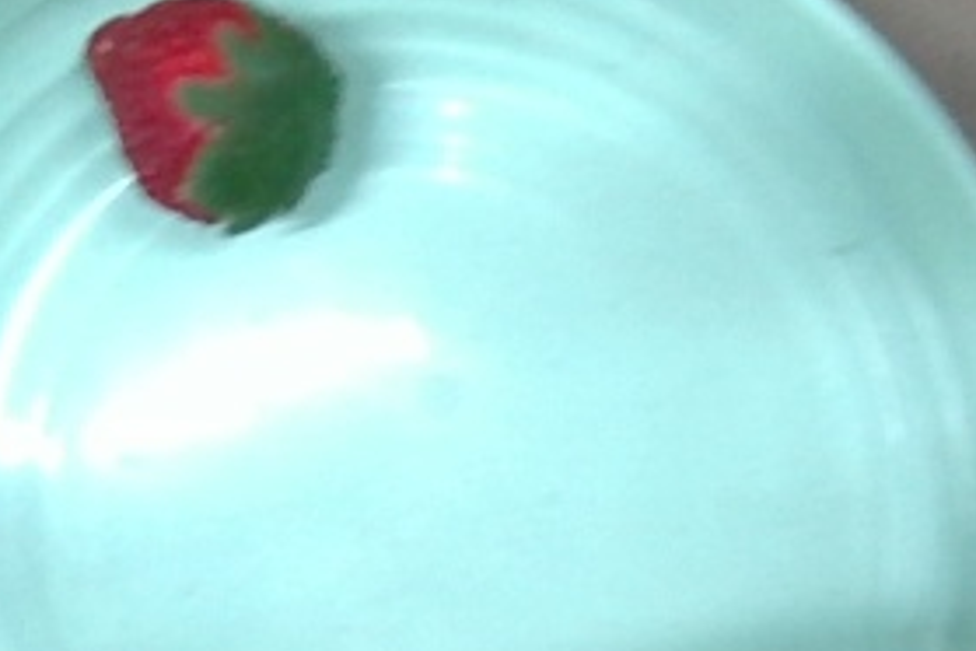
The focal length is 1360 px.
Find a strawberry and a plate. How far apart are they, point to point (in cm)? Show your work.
Strawberry: at (215, 92), depth ≈ 17.8 cm
Plate: at (606, 477), depth ≈ 20.9 cm
Difference across the image ≈ 7.2 cm
Depth difference = 20.9 - 17.8 = 3.1 cm
Total distance = √(difference across the image² + depth difference²) = √(7.2² + 3.1²) = 7.8 cm
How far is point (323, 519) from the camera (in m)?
0.213
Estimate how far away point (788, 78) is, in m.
0.184
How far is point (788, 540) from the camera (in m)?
0.207
